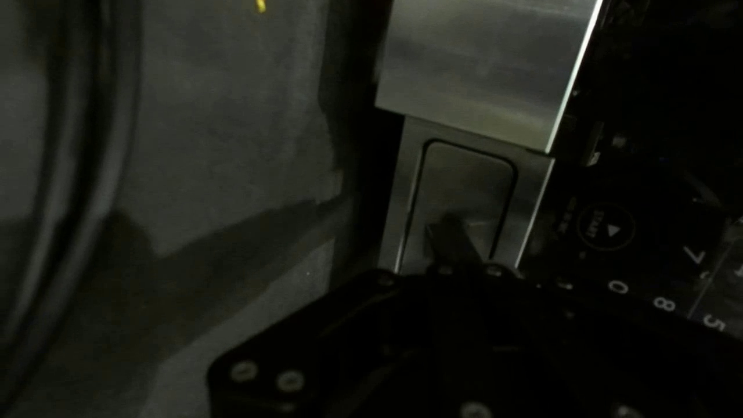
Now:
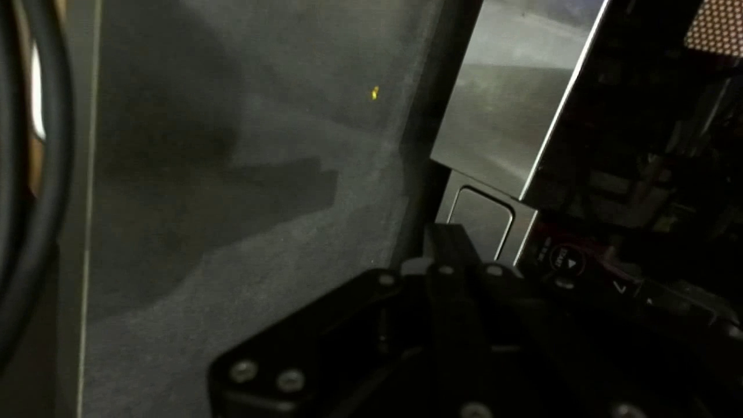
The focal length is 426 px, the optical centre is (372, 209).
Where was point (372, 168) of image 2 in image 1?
[283, 140]
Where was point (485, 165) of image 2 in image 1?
[474, 104]
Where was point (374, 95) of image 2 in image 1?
[260, 5]
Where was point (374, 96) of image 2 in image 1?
[260, 6]
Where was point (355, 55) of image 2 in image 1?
out of view
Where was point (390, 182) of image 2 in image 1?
[315, 155]
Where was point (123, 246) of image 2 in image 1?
out of view
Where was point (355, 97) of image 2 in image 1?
[225, 8]
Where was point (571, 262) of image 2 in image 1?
[612, 229]
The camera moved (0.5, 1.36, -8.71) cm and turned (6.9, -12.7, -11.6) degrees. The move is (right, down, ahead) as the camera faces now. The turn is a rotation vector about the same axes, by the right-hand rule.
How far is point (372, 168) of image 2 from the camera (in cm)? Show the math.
In image 1: (283, 140)
Lens distortion: small
Without the rotation = (283, 140) rotated by (-6.9, 12.7, 11.6) degrees = (389, 186)
Disparity in y = 186 - 168 = 18 px
Pixels from centre = 186 - 209 = -23 px
Depth = (focal length * move down - pixels from centre * move ahead) / disparity = (426 * 1.36 - (-23) * (-8.71)) / 18 = (579.36 - 200.33) / 18 = 379.03 / 18 = 21.1 cm
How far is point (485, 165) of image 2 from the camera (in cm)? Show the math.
In image 1: (474, 104)
Lens distortion: small
Without the rotation = (474, 104) rotated by (-6.9, 12.7, 11.6) degrees = (593, 184)
Disparity in x = 593 - 485 = 108 px
Pixels from centre = 593 - 372 = 221 px
Depth = (focal length * move right - pixels from centre * move ahead) / disparity = (426 * 0.5 - 221 * (-8.71)) / 108 = (213 - (-1924.91)) / 108 = 2137.91 / 108 = 19.8 cm
